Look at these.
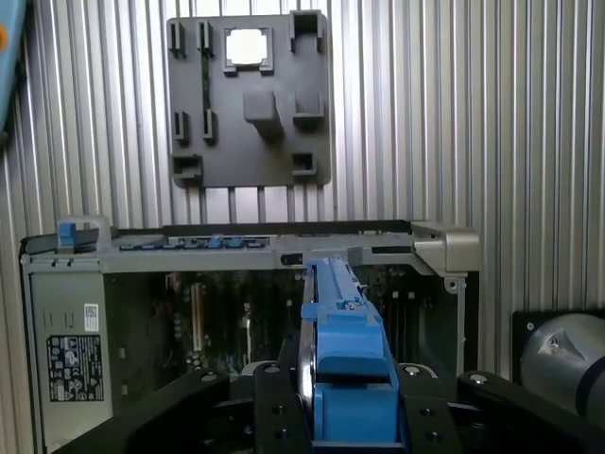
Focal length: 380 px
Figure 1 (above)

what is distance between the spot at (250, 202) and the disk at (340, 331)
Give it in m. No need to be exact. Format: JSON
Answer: {"value_m": 0.40}
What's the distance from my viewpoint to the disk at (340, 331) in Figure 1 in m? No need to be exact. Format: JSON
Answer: {"value_m": 0.11}
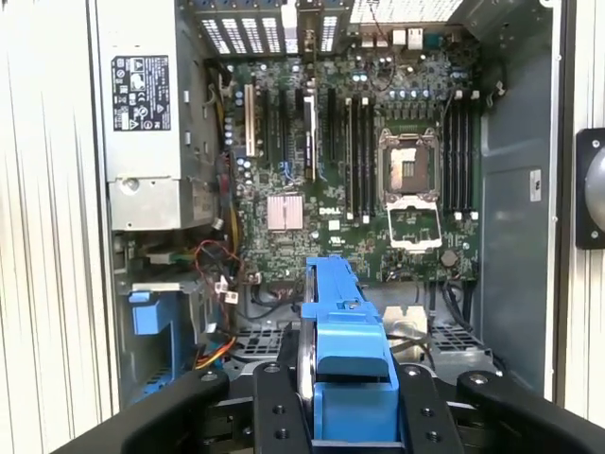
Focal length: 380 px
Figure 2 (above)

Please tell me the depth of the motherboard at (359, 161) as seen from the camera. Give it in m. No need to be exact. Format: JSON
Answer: {"value_m": 0.47}
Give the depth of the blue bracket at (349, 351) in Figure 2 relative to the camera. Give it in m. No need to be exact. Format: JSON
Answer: {"value_m": 0.10}
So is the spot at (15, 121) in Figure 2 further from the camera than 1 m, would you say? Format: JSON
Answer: {"value": false}
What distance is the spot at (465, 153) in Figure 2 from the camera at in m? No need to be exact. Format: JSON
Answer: {"value_m": 0.47}
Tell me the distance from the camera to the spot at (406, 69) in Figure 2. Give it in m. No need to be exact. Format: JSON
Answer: {"value_m": 0.47}
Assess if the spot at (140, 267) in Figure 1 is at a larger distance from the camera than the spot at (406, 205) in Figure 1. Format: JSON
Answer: {"value": false}
